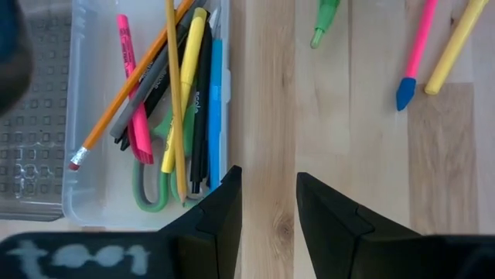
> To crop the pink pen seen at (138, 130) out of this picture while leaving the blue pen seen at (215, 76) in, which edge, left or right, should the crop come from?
left
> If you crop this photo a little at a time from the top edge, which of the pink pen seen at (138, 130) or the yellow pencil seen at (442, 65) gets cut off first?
the yellow pencil
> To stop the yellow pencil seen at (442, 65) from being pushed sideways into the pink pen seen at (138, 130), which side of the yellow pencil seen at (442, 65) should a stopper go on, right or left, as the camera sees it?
left
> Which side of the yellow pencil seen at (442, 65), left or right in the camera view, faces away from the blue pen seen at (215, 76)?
right
